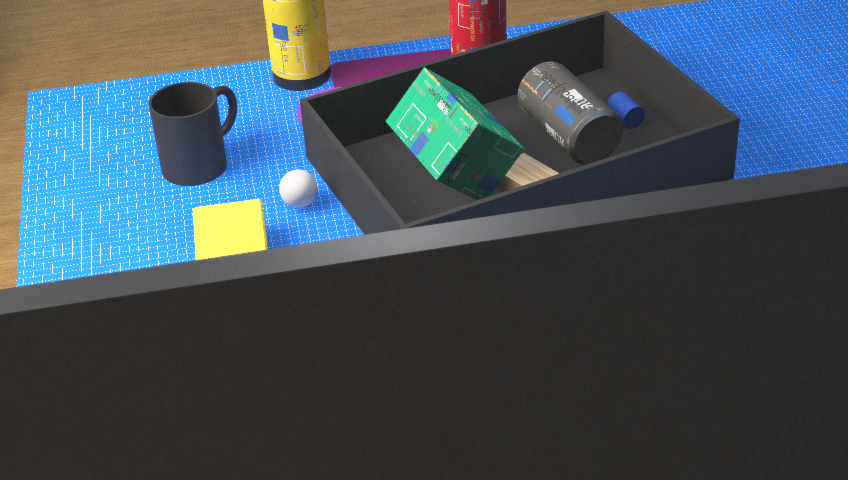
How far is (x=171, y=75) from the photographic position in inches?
68.94

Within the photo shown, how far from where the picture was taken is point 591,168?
4.695 ft

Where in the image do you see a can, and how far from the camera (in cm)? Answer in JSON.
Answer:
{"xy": [570, 113], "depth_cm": 153.1}

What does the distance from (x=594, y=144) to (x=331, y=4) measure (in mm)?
1798

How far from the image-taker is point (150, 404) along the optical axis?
769 mm

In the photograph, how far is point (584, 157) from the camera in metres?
1.541

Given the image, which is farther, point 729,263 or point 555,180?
point 555,180

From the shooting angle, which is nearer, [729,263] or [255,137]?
[729,263]

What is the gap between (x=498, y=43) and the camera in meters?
1.626

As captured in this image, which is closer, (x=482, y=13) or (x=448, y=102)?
(x=448, y=102)

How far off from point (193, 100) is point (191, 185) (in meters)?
0.094

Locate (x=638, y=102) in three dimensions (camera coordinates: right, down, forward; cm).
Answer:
(24.3, -15.6, 165.0)

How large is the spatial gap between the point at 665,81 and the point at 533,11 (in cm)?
161.8

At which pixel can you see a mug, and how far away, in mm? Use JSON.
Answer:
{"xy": [193, 135], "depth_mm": 1530}

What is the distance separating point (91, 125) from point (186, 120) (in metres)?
0.205

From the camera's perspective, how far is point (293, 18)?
5.413 feet

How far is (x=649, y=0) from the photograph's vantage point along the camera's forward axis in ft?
10.456

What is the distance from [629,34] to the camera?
1.629m

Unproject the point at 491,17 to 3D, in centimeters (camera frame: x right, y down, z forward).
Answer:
(7.7, -25.3, 165.7)
